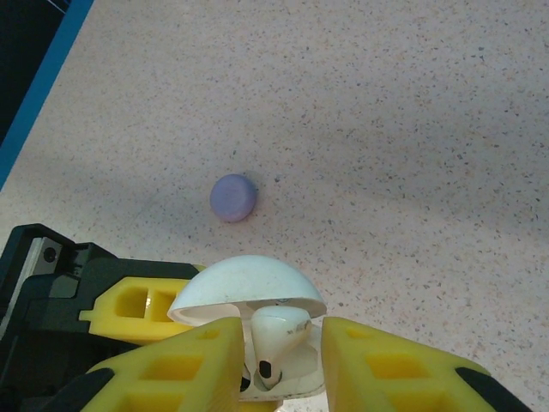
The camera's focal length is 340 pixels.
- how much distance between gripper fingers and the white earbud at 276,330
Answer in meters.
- 0.005 m away.
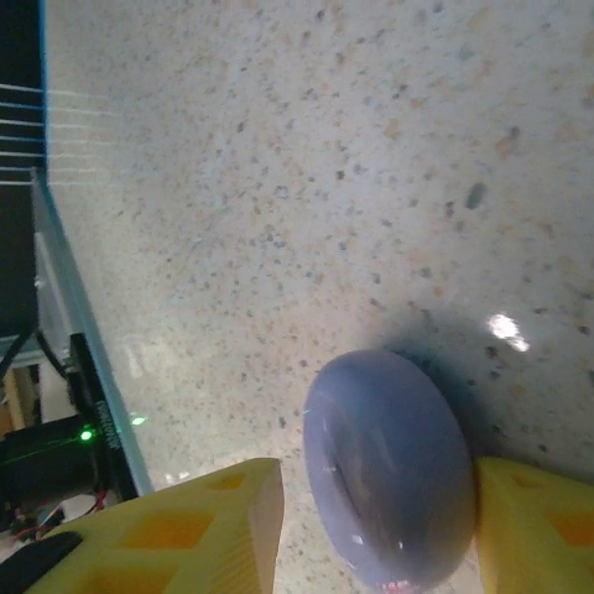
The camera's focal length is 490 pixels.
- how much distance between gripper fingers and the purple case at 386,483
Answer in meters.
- 0.007 m away.
